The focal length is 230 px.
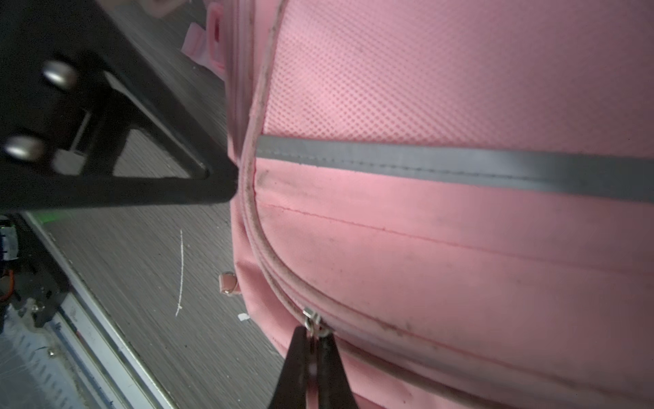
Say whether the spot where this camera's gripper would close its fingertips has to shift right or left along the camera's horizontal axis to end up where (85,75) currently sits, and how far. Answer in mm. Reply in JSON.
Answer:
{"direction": "left", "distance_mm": 67}

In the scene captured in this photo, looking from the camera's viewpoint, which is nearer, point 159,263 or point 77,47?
point 77,47

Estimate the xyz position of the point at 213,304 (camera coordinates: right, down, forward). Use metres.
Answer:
(-0.094, 0.086, 0.214)

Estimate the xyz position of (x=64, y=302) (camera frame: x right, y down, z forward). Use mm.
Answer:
(-283, 102, 259)

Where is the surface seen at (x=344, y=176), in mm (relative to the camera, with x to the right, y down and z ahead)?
(9, -8, 71)

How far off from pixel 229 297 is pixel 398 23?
0.217 metres

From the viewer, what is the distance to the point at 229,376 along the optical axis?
0.693 feet

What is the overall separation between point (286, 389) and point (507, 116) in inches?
3.37

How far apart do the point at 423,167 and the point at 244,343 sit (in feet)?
0.700

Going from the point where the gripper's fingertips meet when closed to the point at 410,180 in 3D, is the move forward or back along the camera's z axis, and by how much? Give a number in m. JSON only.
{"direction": "back", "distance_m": 0.031}

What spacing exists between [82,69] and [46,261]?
316 mm

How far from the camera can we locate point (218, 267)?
21.2 centimetres

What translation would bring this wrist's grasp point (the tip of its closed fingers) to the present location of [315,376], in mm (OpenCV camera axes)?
(1, -4, -28)

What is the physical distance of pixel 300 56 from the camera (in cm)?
7.3

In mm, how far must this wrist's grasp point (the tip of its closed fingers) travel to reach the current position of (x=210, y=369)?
181

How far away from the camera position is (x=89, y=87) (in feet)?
0.231

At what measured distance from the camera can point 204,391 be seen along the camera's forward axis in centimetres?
21.8

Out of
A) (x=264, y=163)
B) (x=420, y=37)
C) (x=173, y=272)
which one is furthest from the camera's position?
(x=173, y=272)

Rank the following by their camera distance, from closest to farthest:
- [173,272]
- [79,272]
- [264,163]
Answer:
[264,163] → [173,272] → [79,272]

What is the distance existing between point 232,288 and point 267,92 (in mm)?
169

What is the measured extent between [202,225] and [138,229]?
0.077 meters

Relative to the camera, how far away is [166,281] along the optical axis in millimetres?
226

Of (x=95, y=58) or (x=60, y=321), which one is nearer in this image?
(x=95, y=58)

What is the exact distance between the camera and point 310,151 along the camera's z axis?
2.90 inches

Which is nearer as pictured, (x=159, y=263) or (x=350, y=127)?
(x=350, y=127)

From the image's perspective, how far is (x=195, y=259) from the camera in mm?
217

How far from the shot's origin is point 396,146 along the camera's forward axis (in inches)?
2.46
